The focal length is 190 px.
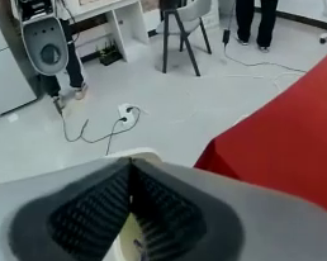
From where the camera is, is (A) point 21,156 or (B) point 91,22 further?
(B) point 91,22

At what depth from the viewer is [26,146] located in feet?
4.546

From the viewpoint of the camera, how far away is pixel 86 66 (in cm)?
216.8

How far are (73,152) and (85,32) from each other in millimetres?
1514

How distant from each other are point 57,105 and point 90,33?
104.0 cm

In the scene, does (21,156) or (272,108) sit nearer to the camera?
(272,108)

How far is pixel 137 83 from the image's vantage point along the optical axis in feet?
5.835

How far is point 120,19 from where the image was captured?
209.8cm

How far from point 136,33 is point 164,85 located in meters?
1.017

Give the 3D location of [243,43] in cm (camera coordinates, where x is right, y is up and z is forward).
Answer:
(93.3, 90.4, 195.7)

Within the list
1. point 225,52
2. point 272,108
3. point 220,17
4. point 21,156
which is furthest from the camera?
point 220,17

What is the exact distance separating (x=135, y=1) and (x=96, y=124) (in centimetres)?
132.3

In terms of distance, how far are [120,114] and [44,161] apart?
67.2 cm

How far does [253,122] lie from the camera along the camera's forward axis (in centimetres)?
29.2

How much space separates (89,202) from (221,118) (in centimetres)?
134.3

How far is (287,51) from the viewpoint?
174.0 cm

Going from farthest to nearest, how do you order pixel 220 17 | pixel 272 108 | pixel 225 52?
pixel 220 17
pixel 225 52
pixel 272 108

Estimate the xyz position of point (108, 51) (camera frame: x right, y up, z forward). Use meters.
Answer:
(-0.709, 1.009, 2.268)

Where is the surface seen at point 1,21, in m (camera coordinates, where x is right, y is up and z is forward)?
(-1.564, 0.962, 1.233)

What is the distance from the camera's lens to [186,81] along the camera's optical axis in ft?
5.492

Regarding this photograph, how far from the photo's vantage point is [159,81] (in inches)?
68.71

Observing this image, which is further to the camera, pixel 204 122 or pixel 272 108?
pixel 204 122

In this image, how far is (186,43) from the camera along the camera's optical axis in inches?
58.14
